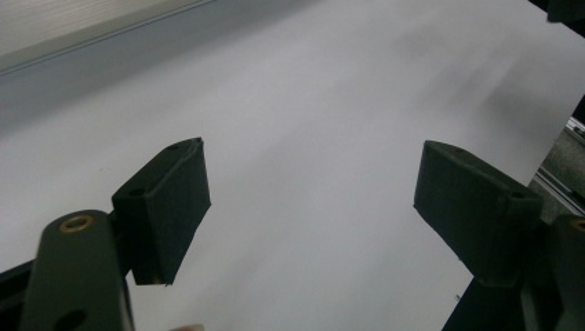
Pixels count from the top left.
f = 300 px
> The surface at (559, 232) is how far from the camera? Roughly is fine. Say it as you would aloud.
sixty-six millimetres
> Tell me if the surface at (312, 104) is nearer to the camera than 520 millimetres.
yes
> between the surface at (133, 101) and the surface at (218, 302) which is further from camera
the surface at (133, 101)
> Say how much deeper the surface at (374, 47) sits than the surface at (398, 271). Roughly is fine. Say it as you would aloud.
ninety-eight millimetres
